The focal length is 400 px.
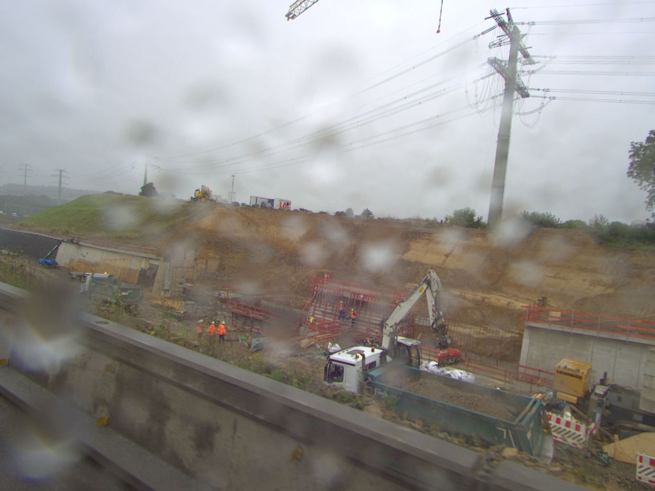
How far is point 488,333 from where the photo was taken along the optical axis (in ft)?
128

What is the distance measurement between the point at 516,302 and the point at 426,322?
12.0 meters

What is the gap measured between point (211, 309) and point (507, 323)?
111ft

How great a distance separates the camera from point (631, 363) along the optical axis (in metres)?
25.9

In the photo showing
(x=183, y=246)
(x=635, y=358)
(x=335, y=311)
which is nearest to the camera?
(x=635, y=358)

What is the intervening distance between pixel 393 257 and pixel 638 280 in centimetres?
3085

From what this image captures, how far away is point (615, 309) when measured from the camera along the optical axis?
29861 mm

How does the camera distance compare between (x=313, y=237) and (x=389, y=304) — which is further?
(x=313, y=237)

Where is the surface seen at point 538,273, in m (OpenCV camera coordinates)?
(26.58, 3.47, 50.18)

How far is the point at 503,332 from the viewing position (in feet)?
133

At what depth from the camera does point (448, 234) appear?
62.5m

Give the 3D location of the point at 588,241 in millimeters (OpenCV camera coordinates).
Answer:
(32106, -519, 48982)

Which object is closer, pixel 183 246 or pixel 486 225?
pixel 183 246

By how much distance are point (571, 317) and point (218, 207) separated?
2482 inches

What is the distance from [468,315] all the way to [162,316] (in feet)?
107

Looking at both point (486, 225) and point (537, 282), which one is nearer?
point (537, 282)

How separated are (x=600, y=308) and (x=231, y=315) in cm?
3591

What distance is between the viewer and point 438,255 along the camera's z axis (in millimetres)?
59275

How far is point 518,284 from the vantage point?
2015 inches

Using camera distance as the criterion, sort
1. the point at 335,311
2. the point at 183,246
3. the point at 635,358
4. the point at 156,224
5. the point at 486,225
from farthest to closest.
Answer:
the point at 156,224 > the point at 486,225 > the point at 183,246 > the point at 335,311 > the point at 635,358

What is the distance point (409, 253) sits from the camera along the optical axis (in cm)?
6165

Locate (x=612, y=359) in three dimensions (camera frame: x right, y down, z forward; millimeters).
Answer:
(19095, 7373, 26471)

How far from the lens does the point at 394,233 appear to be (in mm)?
67619
